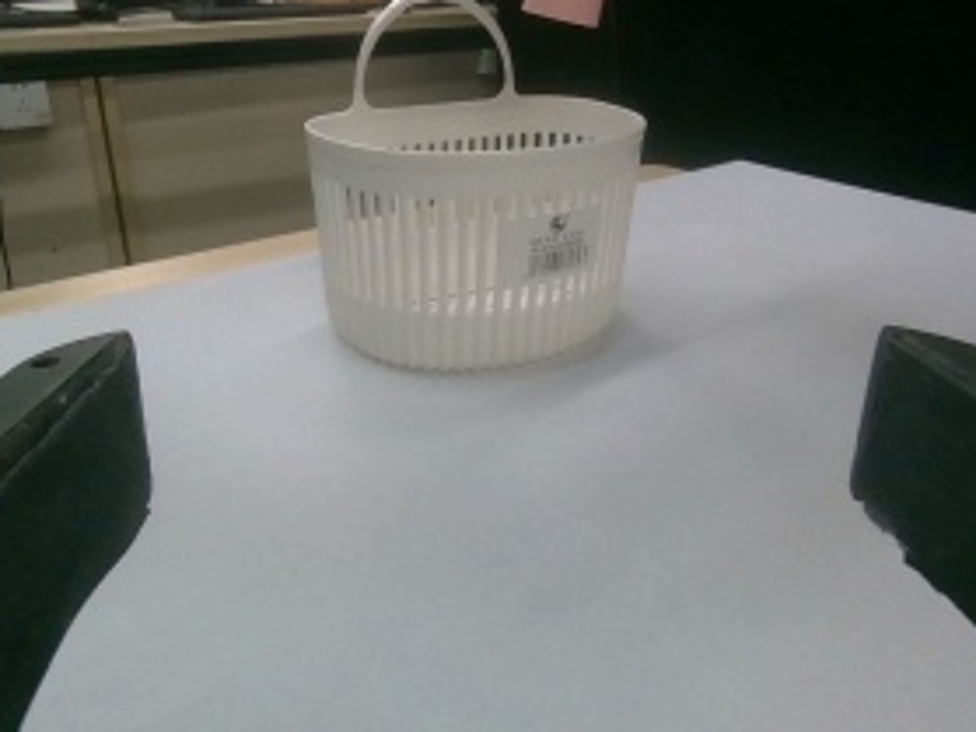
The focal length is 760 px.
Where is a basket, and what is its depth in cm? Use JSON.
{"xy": [470, 190], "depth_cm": 29.7}
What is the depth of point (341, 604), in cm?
21.8
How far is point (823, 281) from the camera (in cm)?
43.3
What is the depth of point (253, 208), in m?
1.615
